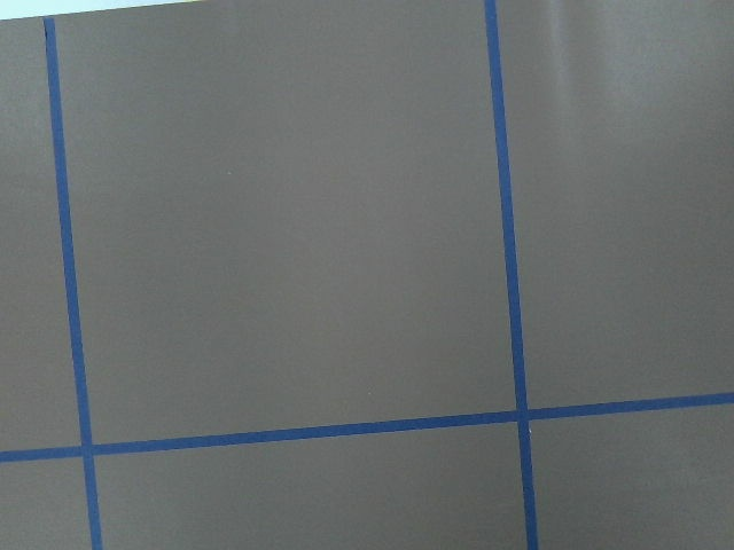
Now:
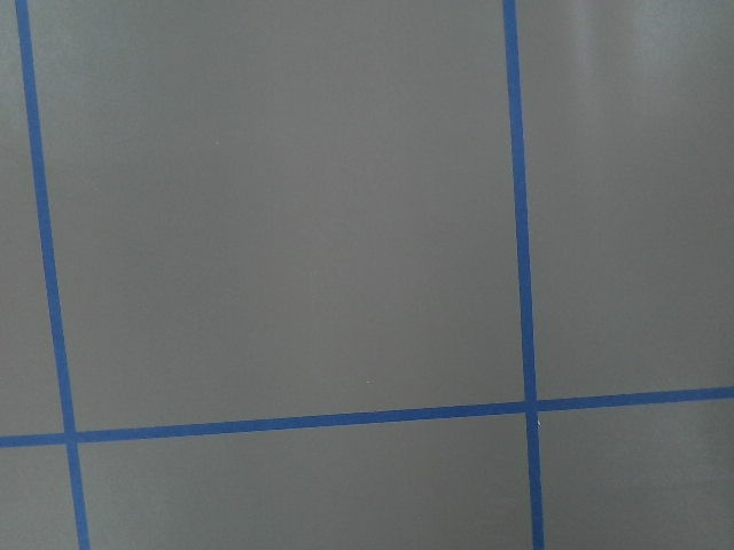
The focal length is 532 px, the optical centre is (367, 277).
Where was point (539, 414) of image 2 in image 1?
[530, 422]
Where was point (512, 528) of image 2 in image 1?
[507, 533]
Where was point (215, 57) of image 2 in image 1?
[227, 96]
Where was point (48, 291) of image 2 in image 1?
[69, 311]
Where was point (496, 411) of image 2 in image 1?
[489, 420]
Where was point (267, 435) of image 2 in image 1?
[274, 446]
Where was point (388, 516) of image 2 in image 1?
[389, 522]
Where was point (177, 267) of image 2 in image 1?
[190, 287]
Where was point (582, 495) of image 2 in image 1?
[572, 500]
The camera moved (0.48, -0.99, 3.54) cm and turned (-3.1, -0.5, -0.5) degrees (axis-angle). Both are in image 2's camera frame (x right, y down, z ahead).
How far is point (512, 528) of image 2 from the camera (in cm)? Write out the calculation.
Same point in image 1: (507, 533)
Lens distortion: small
With the camera's turn undone = (507, 533) rotated by (3.1, 0.5, 0.5) degrees = (506, 500)
Parallax in y = 500 − 528 = -28 px
Pixels from centre = 500 − 277 = 223 px
Depth = (focal length × move down − pixels from centre × move ahead) / parallax = (532 × (-0.99) − 223 × 3.54) / (-28) = (-526.68 − 789.42) / (-28) = -1316.1 / (-28) = 47.0 cm
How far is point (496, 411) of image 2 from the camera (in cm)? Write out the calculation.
Same point in image 1: (489, 420)
Lens distortion: small
With the camera's turn undone = (489, 420) rotated by (3.1, 0.5, 0.5) degrees = (491, 391)
Parallax in y = 391 − 411 = -20 px
Pixels from centre = 391 − 277 = 114 px
Depth = (focal length × move down − pixels from centre × move ahead) / parallax = (532 × (-0.99) − 114 × 3.54) / (-20) = (-526.68 − 403.56) / (-20) = -930.24 / (-20) = 46.5 cm
